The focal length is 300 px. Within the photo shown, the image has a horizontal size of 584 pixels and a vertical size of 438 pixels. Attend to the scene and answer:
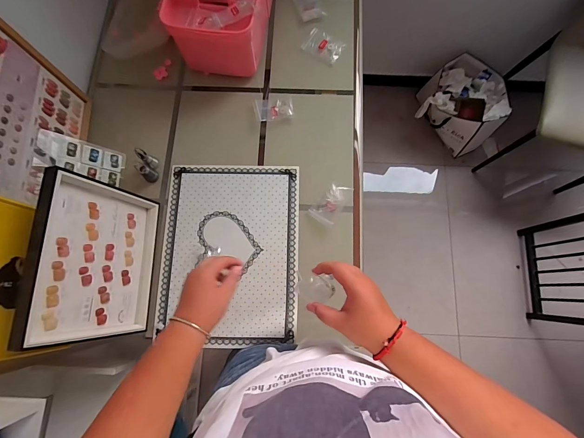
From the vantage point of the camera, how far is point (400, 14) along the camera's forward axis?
3.936 feet

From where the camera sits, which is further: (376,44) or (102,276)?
(376,44)

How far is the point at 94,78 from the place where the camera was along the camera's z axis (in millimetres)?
756

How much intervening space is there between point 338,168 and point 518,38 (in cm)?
119.5

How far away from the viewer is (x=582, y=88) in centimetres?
111.1

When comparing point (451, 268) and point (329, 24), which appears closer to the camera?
point (329, 24)

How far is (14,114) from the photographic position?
0.544 m

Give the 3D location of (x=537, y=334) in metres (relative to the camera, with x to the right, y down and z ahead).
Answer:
(1.149, 0.538, 1.414)

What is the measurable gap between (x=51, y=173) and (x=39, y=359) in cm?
43.2

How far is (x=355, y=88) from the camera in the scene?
29.74 inches

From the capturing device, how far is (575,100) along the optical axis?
110.8 centimetres

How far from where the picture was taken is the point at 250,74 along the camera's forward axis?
74.1 cm

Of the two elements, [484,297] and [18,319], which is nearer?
[18,319]

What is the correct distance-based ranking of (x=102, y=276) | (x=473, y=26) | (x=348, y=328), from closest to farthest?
(x=348, y=328) → (x=102, y=276) → (x=473, y=26)

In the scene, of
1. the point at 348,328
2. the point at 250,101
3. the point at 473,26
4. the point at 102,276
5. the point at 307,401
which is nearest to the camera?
the point at 307,401

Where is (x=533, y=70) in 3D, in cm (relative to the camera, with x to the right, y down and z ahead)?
(103.7, -63.6, 129.9)

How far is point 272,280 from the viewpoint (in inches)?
25.33

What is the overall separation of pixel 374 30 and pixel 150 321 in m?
1.317

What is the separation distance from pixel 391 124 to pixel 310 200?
3.443 ft

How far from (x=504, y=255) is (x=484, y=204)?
0.248 meters

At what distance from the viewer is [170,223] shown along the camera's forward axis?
67.4 centimetres

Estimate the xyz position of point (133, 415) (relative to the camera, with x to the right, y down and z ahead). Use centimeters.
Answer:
(-17.9, 22.2, 34.0)

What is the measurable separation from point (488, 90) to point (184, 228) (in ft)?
4.395
